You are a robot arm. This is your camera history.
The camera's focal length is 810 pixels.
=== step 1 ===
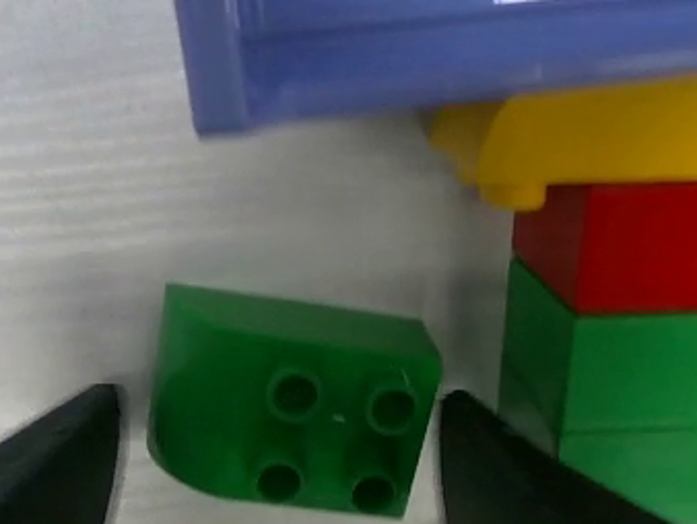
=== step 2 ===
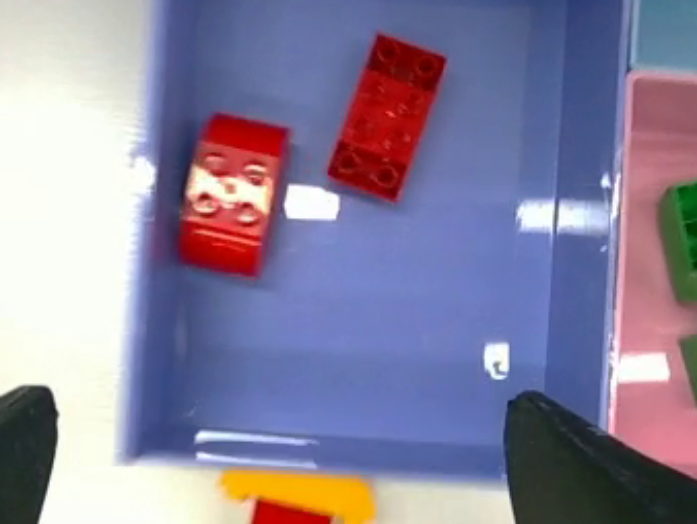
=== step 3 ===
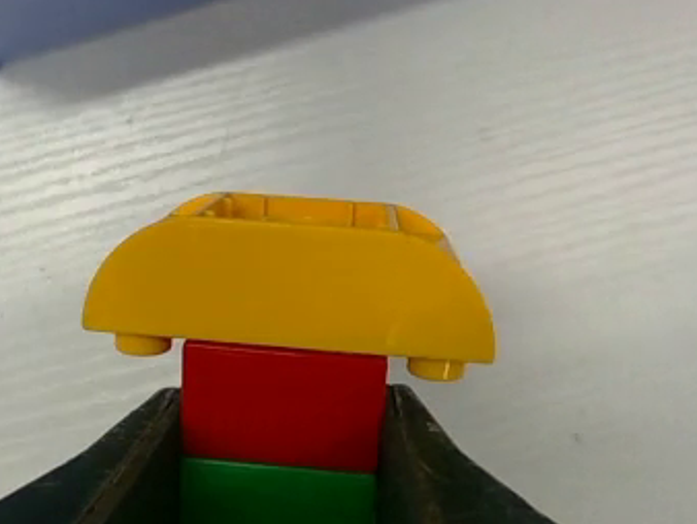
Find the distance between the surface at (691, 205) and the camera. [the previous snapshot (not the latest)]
33.9 centimeters
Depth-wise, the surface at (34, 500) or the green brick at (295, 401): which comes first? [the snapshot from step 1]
the surface at (34, 500)
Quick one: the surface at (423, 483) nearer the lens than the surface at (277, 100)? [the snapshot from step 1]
no
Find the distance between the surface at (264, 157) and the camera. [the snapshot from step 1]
13.7 centimeters
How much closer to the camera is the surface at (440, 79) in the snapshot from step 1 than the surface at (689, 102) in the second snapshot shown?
24.5 centimeters
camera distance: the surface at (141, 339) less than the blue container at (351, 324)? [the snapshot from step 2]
yes
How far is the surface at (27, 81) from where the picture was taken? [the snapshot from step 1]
12.9 centimeters
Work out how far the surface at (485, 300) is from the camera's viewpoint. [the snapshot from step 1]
14.9 centimeters
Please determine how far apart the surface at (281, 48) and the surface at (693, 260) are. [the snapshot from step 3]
12.8 centimeters
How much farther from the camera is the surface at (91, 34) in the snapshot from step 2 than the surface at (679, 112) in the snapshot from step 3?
12.1 centimeters
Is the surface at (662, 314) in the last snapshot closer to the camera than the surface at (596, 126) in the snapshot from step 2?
yes
